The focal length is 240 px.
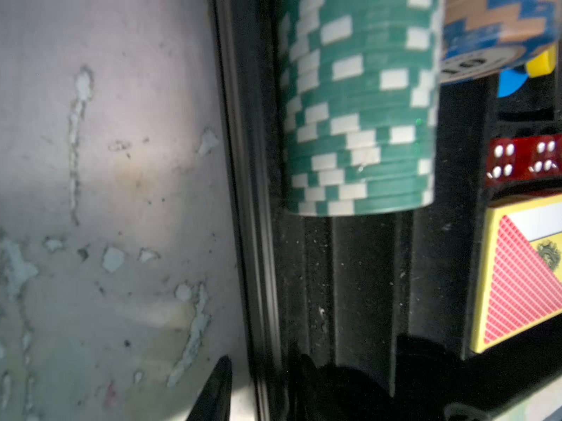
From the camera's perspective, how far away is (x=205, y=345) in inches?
3.46

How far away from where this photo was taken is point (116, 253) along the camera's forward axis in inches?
2.90

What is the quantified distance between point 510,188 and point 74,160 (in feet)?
0.607

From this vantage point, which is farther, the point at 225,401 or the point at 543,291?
the point at 543,291

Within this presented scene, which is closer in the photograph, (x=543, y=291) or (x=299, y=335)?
(x=299, y=335)

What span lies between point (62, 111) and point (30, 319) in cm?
6.0

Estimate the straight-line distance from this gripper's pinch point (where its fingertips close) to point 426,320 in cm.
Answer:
7.6

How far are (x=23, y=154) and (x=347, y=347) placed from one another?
0.412 ft

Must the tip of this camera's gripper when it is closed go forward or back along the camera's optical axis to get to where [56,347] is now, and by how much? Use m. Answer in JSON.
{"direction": "back", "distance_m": 0.023}

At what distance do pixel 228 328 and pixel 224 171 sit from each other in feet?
0.187

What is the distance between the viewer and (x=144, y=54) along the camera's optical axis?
0.070 metres

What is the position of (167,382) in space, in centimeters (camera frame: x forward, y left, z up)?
(8.4, 4.3, -6.1)

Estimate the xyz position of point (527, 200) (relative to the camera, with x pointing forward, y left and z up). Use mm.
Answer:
(121, -118, 5)

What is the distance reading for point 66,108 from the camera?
0.064 metres

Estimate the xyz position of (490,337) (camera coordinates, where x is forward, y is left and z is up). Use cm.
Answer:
(11.7, -9.9, -5.7)

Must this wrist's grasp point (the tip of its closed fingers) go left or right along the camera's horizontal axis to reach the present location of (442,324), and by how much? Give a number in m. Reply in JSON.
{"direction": "right", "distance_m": 0.079}

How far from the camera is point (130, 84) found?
0.069 meters

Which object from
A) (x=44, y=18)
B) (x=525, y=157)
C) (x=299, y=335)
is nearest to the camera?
(x=44, y=18)

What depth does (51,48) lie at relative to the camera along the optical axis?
0.201 ft

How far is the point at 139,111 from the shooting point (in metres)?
0.071

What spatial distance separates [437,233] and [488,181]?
3.5 cm

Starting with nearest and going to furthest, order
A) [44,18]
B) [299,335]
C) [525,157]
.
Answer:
[44,18]
[299,335]
[525,157]

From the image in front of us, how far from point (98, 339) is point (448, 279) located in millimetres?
139

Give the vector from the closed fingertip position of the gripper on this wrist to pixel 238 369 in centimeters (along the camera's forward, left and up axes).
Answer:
(0.1, 1.2, -0.9)

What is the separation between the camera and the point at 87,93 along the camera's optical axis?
0.216 ft

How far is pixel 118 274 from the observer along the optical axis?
0.074 metres

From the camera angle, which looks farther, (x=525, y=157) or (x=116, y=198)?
(x=525, y=157)
